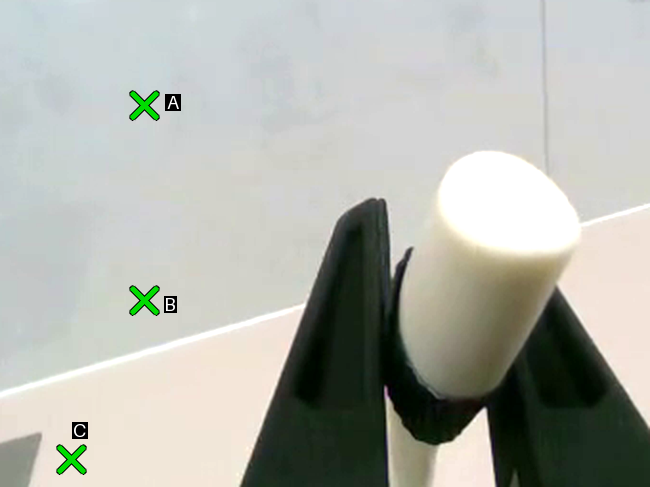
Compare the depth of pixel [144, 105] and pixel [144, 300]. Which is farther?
pixel [144, 300]
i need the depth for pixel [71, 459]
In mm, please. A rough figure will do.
554 mm
